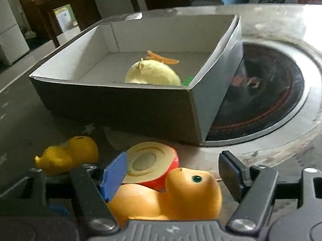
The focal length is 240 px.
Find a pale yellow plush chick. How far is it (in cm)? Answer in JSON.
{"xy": [154, 74], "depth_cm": 26.3}
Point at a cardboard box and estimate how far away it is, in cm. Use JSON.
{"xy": [141, 113], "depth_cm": 22.8}
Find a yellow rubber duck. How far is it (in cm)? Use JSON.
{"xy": [67, 155], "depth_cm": 22.2}
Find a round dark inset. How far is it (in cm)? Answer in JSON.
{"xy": [266, 87], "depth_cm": 26.7}
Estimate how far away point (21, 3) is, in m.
3.49
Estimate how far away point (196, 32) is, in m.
0.35
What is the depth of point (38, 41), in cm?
361.0
